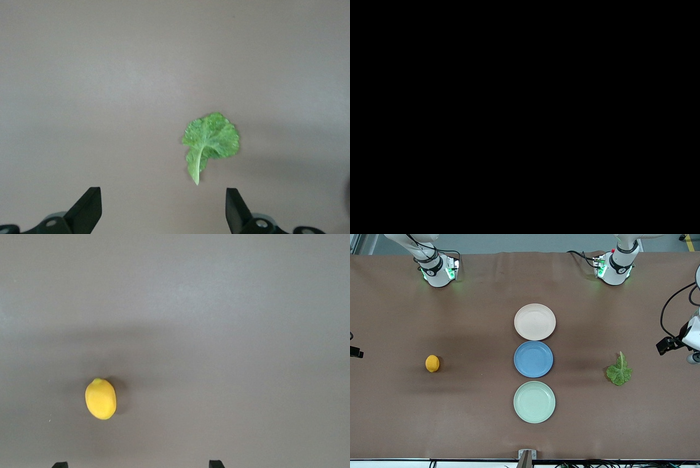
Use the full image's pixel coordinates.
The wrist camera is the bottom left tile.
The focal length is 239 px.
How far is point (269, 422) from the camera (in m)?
0.554
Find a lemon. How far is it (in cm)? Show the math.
Position in the image: (100, 398)
Opposite edges: (101, 378), (101, 419)
Size in the image = 419 - 378 = 41 px
Real size: about 8.6 cm
Distance from the camera = focal length * real size / size in the image = 239 * 8.6 / 41 = 50.1 cm
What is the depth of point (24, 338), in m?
0.510
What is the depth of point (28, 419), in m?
0.561
